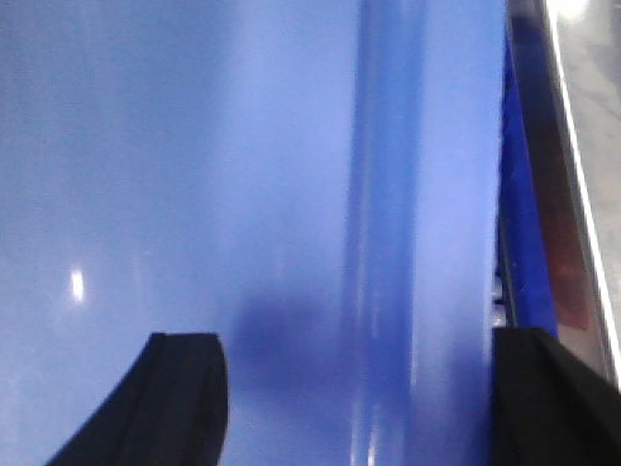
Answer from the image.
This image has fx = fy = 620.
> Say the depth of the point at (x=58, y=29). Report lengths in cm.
20.3 cm
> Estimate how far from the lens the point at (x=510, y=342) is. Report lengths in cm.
10.2 cm
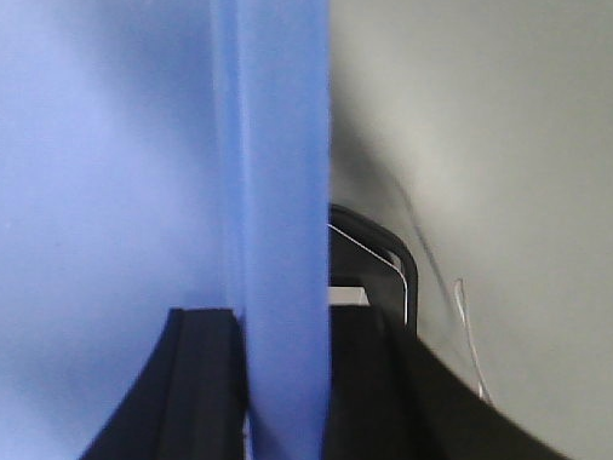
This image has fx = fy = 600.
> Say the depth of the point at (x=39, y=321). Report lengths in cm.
15.1 cm
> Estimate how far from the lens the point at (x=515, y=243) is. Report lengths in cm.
103.6 cm
